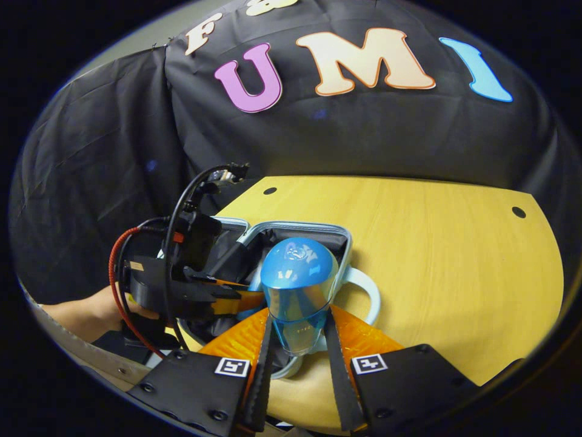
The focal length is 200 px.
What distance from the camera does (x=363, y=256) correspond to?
382 mm

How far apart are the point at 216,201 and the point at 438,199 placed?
100.2cm

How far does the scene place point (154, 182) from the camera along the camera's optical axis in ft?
2.520

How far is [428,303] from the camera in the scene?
243 millimetres

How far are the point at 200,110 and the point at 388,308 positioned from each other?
3.433 ft

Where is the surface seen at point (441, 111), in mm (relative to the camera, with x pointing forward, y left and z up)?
(353, -431, 360)

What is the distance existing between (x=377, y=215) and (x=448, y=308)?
0.317 meters

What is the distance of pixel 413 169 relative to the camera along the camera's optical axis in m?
0.534

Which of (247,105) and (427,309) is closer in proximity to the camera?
(427,309)

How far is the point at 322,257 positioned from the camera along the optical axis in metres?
0.094

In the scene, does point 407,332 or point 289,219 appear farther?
point 289,219

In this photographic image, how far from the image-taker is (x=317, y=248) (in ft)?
0.319

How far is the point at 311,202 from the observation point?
60.3cm

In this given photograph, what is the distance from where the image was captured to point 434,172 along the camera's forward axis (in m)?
0.497

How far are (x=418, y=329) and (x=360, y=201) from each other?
0.415m

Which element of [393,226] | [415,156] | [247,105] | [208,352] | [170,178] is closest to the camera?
[208,352]

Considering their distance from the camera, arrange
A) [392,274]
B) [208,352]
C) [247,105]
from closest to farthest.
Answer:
[208,352]
[392,274]
[247,105]

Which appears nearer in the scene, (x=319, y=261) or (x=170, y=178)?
(x=319, y=261)

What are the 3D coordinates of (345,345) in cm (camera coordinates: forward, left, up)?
(8.0, -2.8, -7.7)

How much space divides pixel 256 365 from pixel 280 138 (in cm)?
73.9

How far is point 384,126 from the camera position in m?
0.487

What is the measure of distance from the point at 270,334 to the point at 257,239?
0.355 meters

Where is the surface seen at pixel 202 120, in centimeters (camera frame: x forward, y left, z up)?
(74.5, 42.0, 52.5)
